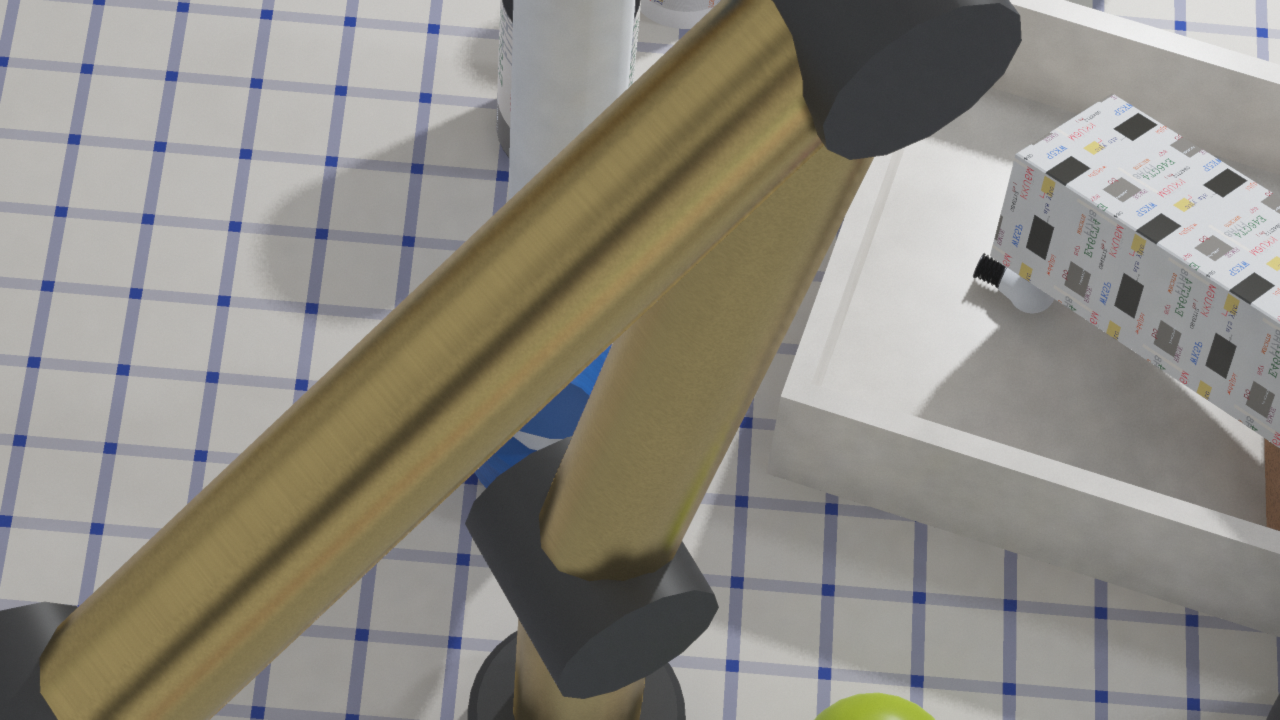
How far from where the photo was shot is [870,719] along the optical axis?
1440 mm

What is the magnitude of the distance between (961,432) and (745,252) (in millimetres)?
391

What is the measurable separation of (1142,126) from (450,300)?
586mm

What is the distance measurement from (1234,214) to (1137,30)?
14.3 cm

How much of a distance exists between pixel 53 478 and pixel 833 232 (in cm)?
53.9

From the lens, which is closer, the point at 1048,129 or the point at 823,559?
the point at 823,559

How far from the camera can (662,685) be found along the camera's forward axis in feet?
4.841

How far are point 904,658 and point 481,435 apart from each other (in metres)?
0.505

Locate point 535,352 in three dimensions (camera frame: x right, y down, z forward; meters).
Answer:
(-0.033, -0.002, 1.057)

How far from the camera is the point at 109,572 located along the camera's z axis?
60.09 inches

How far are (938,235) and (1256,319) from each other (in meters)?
0.214

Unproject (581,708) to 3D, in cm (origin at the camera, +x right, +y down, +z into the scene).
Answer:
(-2.5, 14.7, 139.7)

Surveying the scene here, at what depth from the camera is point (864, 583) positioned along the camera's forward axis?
1.545 meters

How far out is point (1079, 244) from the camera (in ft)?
5.008

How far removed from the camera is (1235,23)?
1.717 meters

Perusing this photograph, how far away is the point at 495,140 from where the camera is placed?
165.6 centimetres

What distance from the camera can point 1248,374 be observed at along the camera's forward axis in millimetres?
1488

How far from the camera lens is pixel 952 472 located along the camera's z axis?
1.514 meters

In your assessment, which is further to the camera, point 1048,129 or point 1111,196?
point 1048,129

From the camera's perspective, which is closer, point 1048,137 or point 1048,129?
point 1048,137

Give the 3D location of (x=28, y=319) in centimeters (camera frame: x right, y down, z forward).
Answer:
(-29.3, -1.9, 159.0)
